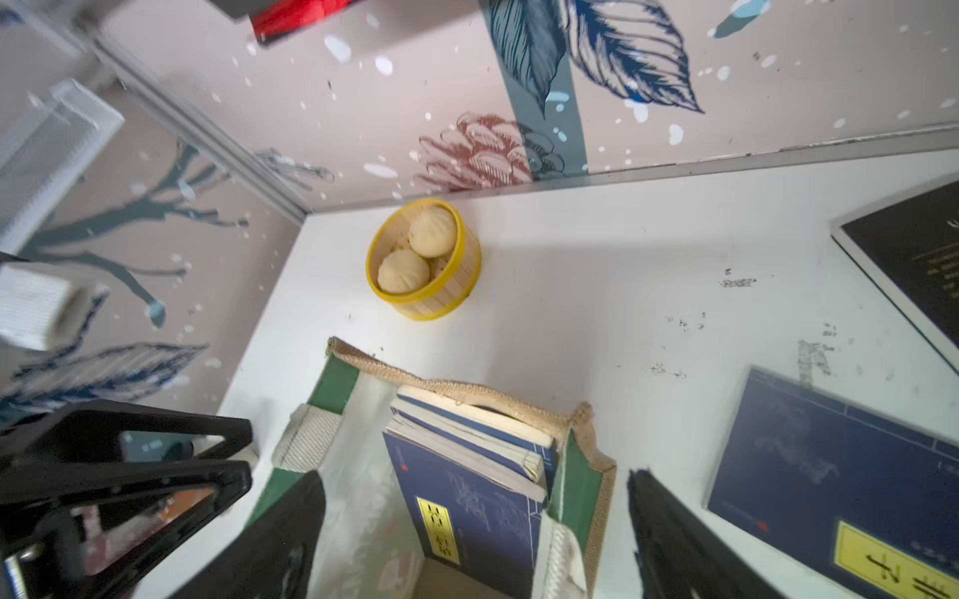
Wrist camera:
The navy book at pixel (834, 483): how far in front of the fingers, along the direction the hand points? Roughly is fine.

5 in.

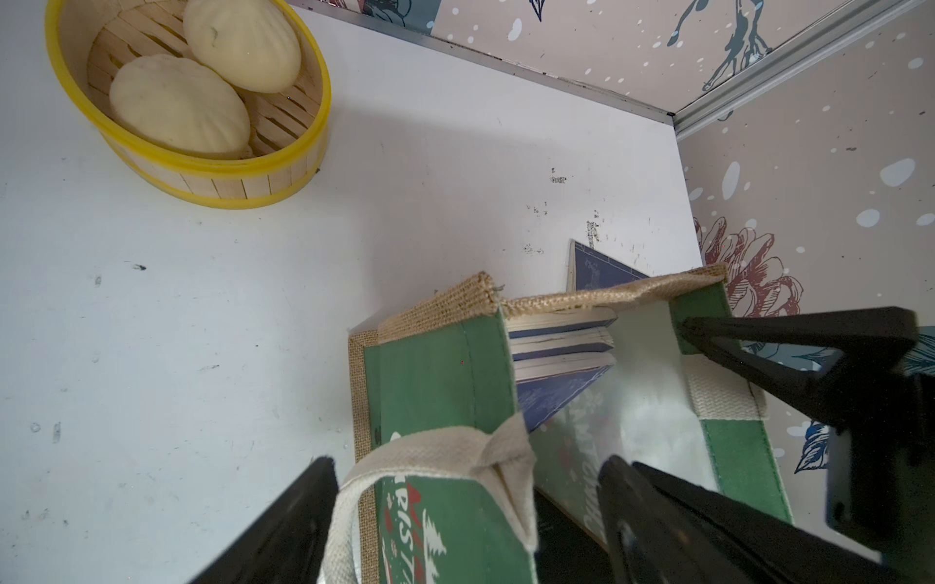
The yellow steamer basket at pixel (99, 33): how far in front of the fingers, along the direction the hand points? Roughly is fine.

9 in.

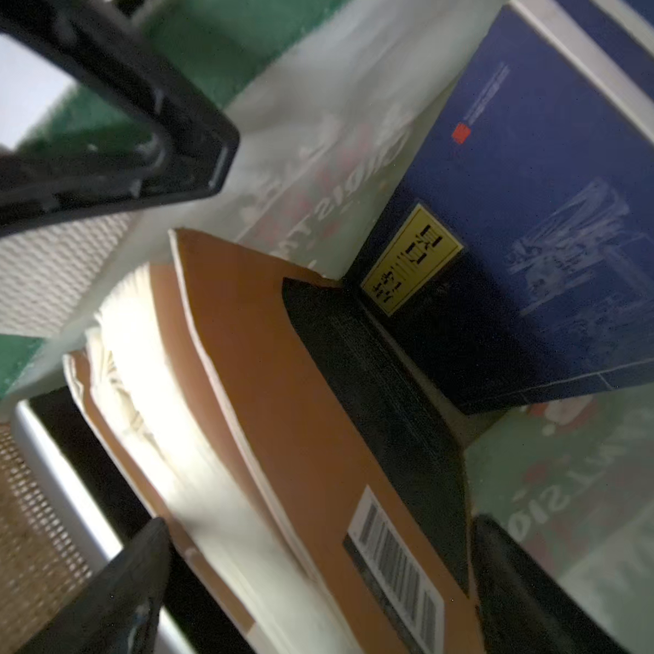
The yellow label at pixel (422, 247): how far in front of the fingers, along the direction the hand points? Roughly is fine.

5 in.

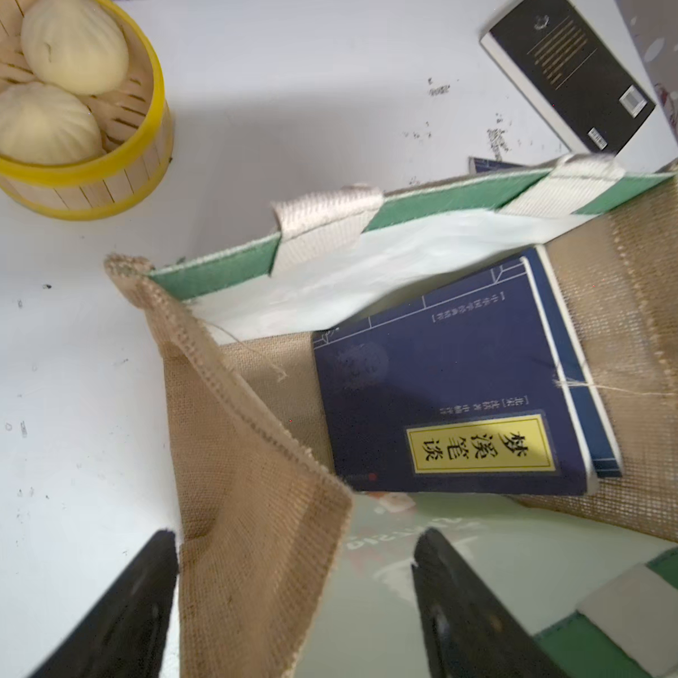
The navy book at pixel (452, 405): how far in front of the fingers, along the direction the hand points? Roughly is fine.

5 in.

